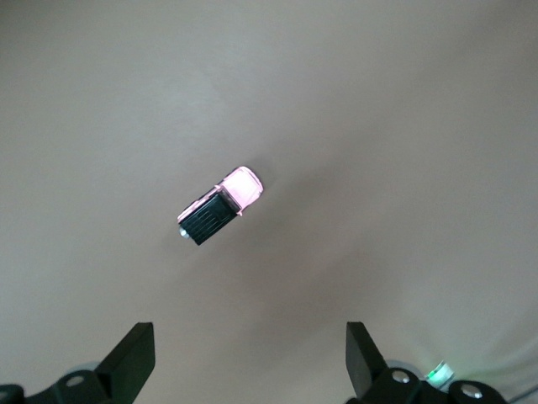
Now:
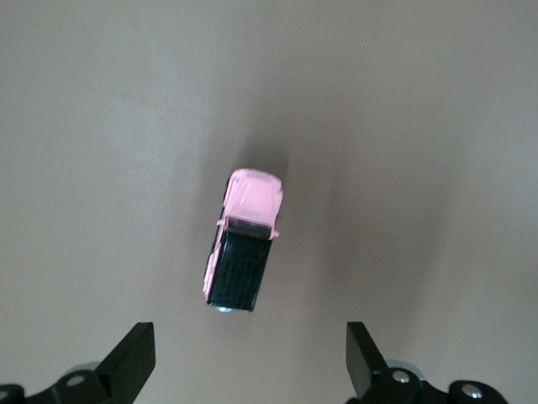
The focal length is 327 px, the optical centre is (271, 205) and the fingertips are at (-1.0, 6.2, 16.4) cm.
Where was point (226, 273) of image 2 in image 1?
[200, 215]
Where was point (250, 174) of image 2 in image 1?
[249, 174]
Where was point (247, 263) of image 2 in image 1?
[215, 217]
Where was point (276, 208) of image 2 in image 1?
[250, 200]
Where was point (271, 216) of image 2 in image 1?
[244, 203]
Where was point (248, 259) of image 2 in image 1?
[217, 215]
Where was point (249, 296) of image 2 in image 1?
[204, 235]
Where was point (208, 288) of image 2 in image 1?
[184, 216]
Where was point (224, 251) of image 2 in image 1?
[208, 203]
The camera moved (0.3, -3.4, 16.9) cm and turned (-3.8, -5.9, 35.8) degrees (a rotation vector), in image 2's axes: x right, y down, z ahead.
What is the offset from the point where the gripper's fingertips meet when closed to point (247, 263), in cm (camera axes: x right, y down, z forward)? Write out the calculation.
Match in image 1: (215, 217)
Lens distortion: small
Without the rotation = (215, 217) rotated by (3.8, 5.9, -35.8) degrees = (258, 217)
Parallax in y = 217 - 263 = -46 px
Pixels from centre = 217 - 205 = 12 px
Depth = (focal length * move down - pixels from centre * move ahead) / parallax = (327 * (-3.4) - 12 * 16.9) / (-46) = (-1111.8 - 202.8) / (-46) = -1314.6 / (-46) = 28.6 cm
Right of the camera = (x - centre x) * depth / focal length = (247 - 271) * 28.6 / 327 = -2.1 cm
Down from the camera = (y - centre y) * depth / focal length = (263 - 205) * 28.6 / 327 = 5.1 cm
From the fingertips = (right, down, depth) - fingertips = (-2.1, 5.1, 28.6) - (-1.0, 6.2, 16.4) = (-1.1, -1.1, 12.2) cm
Between the fingers? no
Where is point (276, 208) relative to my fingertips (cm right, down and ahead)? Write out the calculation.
Match in image 1: (250, 200)
Lens distortion: small
Without the rotation = (250, 200) rotated by (3.8, 5.9, -35.8) degrees = (276, 183)
Parallax in y = 183 - 208 = -25 px
Pixels from centre = 183 - 205 = -22 px
Depth = (focal length * move down - pixels from centre * move ahead) / parallax = (327 * (-3.4) - (-22) * 16.9) / (-25) = (-1111.8 - (-371.8)) / (-25) = -740 / (-25) = 29.6 cm
Right of the camera = (x - centre x) * depth / focal length = (276 - 271) * 29.6 / 327 = 0.5 cm
Down from the camera = (y - centre y) * depth / focal length = (208 - 205) * 29.6 / 327 = 0.3 cm
From the fingertips = (right, down, depth) - fingertips = (0.5, 0.3, 29.6) - (-1.0, 6.2, 16.4) = (1.5, -5.9, 13.2) cm
Between the fingers? no
